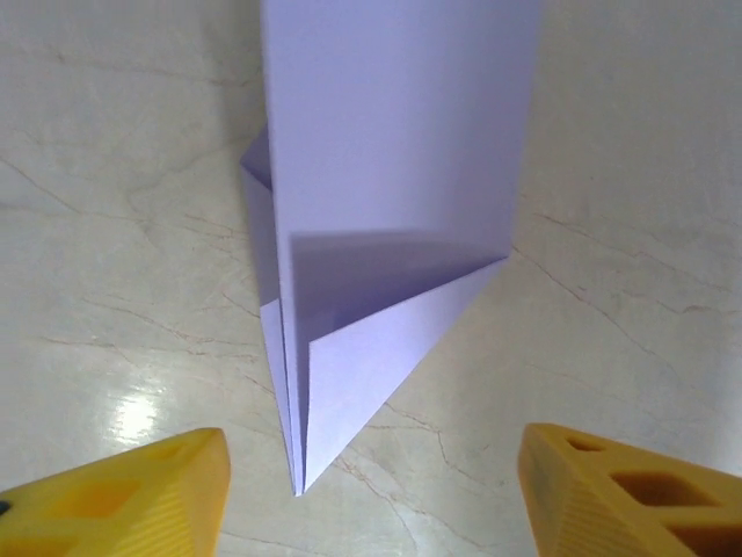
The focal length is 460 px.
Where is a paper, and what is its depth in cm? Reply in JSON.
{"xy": [383, 192], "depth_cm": 14.7}
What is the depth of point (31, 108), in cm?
15.3
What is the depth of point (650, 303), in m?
0.20
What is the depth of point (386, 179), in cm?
14.6
